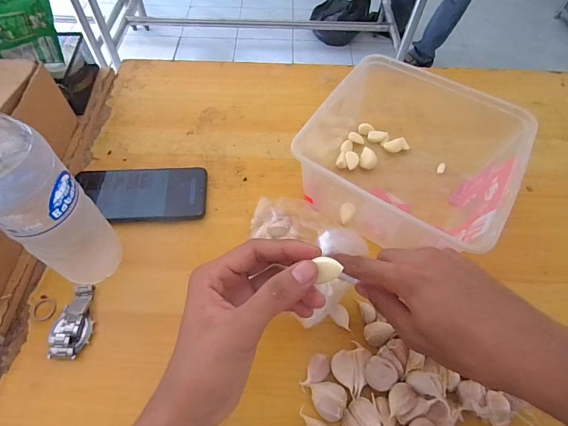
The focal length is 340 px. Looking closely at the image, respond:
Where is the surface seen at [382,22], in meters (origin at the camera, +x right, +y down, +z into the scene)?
(0.465, -0.911, 1.595)

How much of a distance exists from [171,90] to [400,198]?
1.190 feet

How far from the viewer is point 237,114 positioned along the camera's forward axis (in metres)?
0.491

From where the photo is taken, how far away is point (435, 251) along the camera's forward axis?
0.266 metres

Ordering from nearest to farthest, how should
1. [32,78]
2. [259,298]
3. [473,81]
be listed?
[259,298]
[32,78]
[473,81]

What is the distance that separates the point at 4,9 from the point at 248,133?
0.321 m

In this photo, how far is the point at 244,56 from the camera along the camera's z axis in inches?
66.14

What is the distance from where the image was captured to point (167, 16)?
177.7 cm

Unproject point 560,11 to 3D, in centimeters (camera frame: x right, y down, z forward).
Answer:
(142.3, -104.7, 178.0)

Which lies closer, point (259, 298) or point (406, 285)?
point (259, 298)

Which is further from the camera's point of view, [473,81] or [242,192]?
[473,81]

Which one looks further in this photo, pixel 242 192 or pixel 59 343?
pixel 242 192

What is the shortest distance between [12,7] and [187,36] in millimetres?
1529

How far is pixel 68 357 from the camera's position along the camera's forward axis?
12.56 inches

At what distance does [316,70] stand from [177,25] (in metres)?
1.553

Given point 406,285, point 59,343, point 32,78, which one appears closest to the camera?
point 406,285

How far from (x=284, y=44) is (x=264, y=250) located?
5.612 feet

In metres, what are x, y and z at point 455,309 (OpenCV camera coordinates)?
(0.111, 0.062, 0.236)

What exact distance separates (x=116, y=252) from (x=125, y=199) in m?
0.069

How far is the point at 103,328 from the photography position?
33.8 cm

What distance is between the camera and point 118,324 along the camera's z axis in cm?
33.9

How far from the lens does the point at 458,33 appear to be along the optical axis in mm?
1616

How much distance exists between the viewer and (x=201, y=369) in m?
0.207
